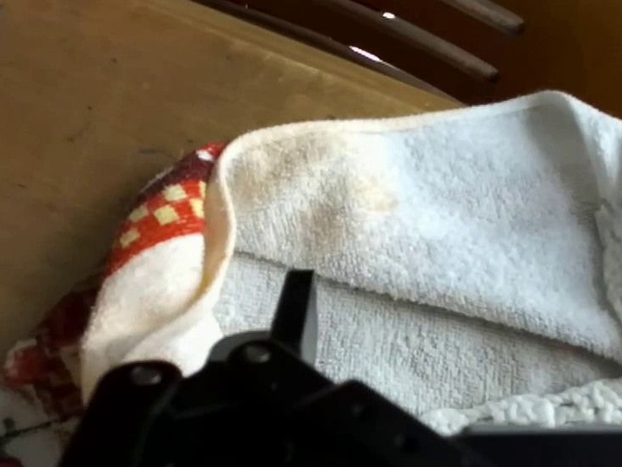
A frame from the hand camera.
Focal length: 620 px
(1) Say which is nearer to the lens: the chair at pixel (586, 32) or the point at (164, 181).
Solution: the point at (164, 181)
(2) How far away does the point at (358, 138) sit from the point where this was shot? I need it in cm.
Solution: around 24.6 centimetres
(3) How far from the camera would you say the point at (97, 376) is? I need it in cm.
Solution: around 19.2 centimetres
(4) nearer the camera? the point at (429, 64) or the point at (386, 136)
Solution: the point at (386, 136)
